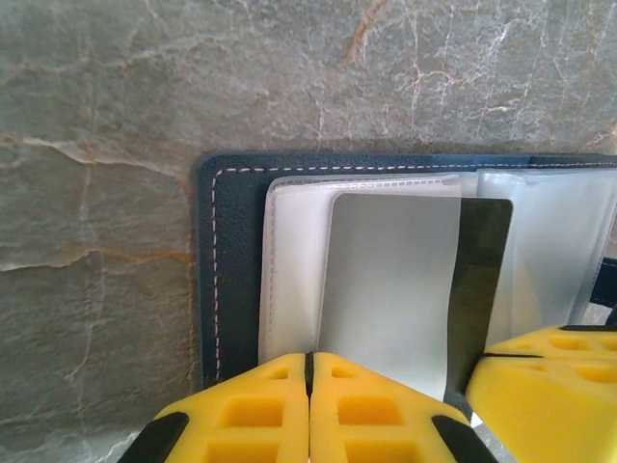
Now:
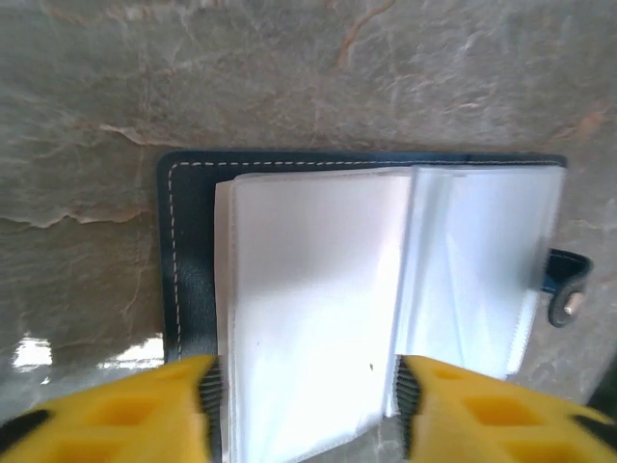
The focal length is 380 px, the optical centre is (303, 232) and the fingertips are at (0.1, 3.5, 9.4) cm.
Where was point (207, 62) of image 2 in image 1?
[178, 51]
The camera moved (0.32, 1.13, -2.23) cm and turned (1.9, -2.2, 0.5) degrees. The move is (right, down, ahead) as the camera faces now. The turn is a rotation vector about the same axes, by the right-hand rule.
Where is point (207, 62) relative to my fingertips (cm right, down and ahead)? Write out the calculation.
Same point in image 1: (178, 51)
Lens distortion: small
Without the rotation = (178, 51) rotated by (-1.9, 2.2, -0.5) degrees = (194, 69)
Shift in x = 194 - 207 = -13 px
Pixels from centre = 194 - 303 = -109 px
Depth = (focal length × move right - pixels from centre × move ahead) / shift = (380 × 0.32 - (-109) × (-2.23)) / (-13) = (121.6 - 243.07) / (-13) = -121.47 / (-13) = 9.3 cm
Right of the camera = (x - centre x) × depth / focal length = (207 - 303) × 9.3 / 380 = -2.3 cm
Down from the camera = (y - centre y) × depth / focal length = (62 - 232) × 9.3 / 380 = -4.2 cm
From the fingertips = (right, down, depth) - fingertips = (-2.3, -4.2, 9.3) - (0.1, 3.5, 9.4) = (-2.4, -7.7, -0.1) cm
Is that point where the fingertips would close? no
